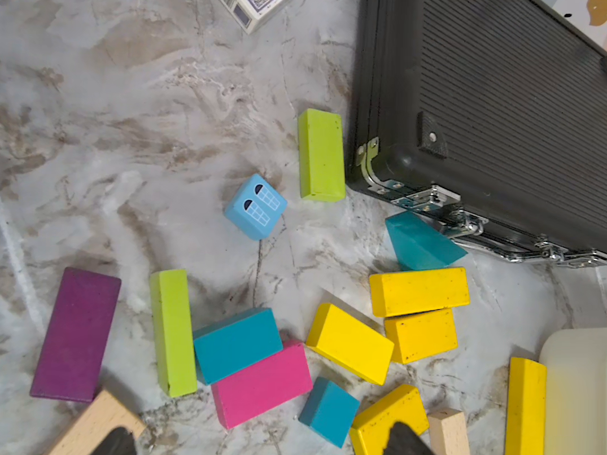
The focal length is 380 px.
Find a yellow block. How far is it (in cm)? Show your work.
Location: (345, 340)
Endpoints: (339, 365), (364, 324)
Size in the image = √((364 − 339)² + (365 − 324)²) = 48 px
Real size ≈ 3.1 cm
Depth = focal length × real size ÷ size in the image = 380 × 3.1 ÷ 48 = 24.5 cm
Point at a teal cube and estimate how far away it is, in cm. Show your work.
Location: (330, 410)
Endpoints: (307, 400), (352, 422)
Size in the image = √((352 − 307)² + (422 − 400)²) = 50 px
Real size ≈ 3.2 cm
Depth = focal length × real size ÷ size in the image = 380 × 3.2 ÷ 50 = 24.3 cm
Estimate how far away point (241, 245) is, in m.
0.252
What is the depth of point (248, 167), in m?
0.263
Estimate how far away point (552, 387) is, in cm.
33.2
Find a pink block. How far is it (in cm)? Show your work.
Location: (270, 382)
Endpoints: (216, 405), (307, 362)
Size in the image = √((307 − 216)² + (405 − 362)²) = 101 px
Real size ≈ 6.1 cm
Depth = focal length × real size ÷ size in the image = 380 × 6.1 ÷ 101 = 23.0 cm
